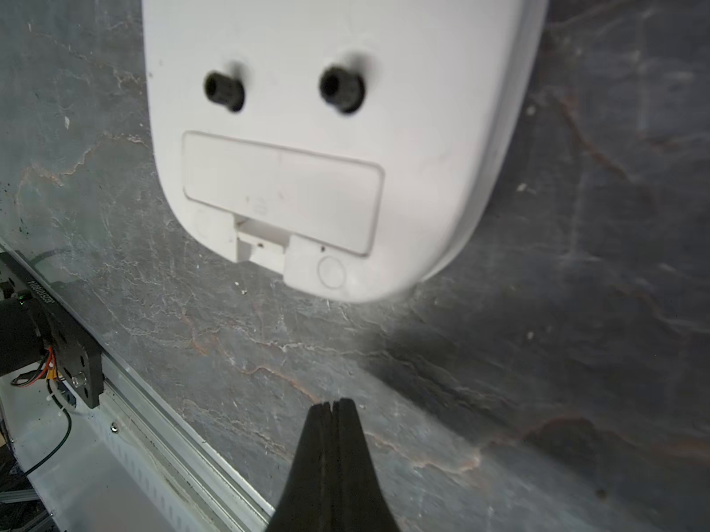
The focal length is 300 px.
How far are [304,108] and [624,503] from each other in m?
0.13

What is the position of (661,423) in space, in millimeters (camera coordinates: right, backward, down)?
(75, -81, 36)

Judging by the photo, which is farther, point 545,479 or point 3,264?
point 3,264

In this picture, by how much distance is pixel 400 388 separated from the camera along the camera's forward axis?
11.2 cm

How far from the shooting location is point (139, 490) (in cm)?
26.7

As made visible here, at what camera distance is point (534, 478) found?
99 millimetres

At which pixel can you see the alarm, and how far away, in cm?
(327, 116), 5.9 cm

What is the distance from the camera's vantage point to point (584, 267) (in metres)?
0.08

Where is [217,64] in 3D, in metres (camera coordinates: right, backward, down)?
(-0.033, -0.067, -0.045)

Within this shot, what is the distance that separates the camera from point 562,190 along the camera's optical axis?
0.253 ft

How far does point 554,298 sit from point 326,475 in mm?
71

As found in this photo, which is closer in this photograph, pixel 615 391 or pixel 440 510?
pixel 615 391

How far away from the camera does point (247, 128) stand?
0.07m

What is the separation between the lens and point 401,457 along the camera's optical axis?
120mm

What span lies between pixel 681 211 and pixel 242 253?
3.98 inches

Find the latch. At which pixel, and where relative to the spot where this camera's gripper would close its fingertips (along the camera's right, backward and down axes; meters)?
(262, 231), offset (-0.017, 0.021, -0.056)

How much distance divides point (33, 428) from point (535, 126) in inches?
27.80

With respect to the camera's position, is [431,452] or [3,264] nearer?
[431,452]

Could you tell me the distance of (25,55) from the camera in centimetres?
17.8

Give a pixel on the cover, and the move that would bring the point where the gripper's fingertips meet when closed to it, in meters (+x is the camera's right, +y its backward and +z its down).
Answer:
(280,185), offset (-0.010, 0.029, -0.065)
